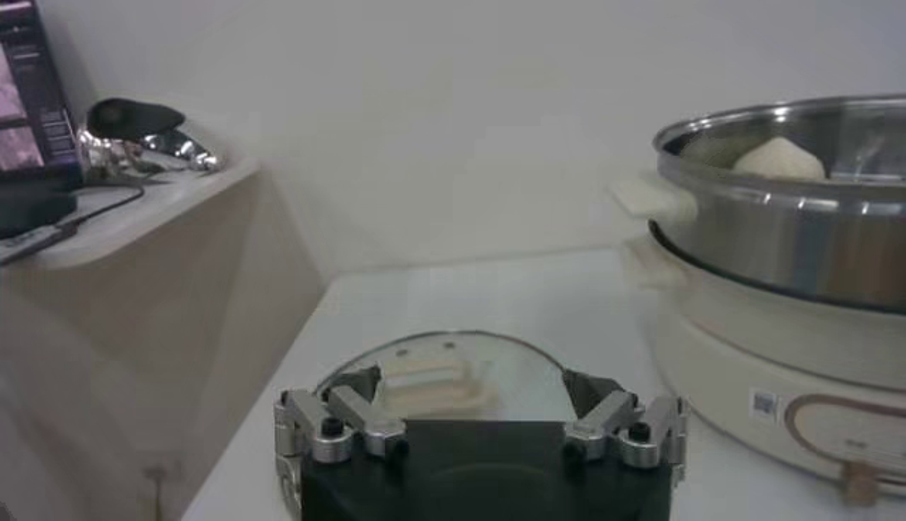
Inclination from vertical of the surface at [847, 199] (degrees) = 6
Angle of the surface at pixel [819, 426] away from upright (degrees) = 5
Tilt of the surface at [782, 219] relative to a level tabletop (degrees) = 89
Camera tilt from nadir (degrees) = 64
